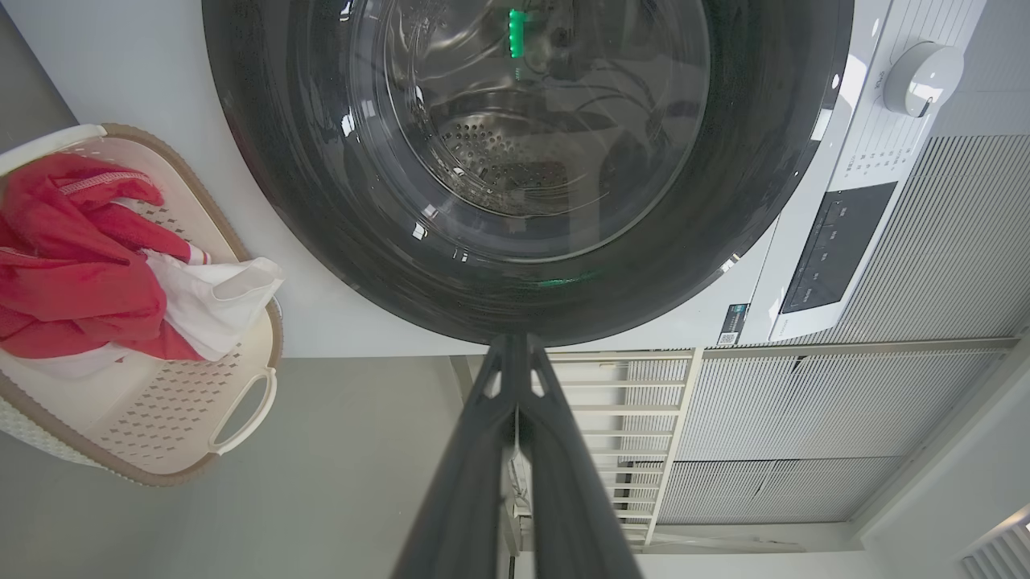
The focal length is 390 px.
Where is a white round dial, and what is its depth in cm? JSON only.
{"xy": [925, 76], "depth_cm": 30.6}
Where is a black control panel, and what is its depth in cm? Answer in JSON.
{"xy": [837, 244], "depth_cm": 42.4}
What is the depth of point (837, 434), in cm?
205.8
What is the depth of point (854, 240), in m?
0.424
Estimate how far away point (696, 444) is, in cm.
221.2
